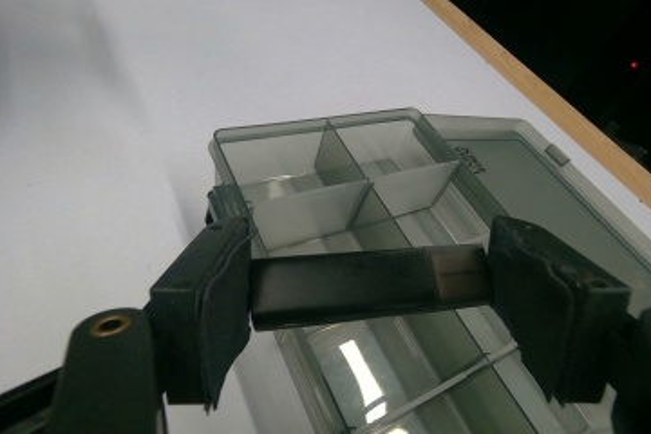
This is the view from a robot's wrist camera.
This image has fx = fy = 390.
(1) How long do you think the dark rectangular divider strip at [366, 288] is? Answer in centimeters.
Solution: I make the dark rectangular divider strip at [366, 288] about 5.2 cm.
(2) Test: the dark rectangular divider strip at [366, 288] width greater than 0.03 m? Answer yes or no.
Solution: no
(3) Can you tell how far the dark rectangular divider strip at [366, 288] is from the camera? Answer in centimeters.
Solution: It's 8.4 cm away.
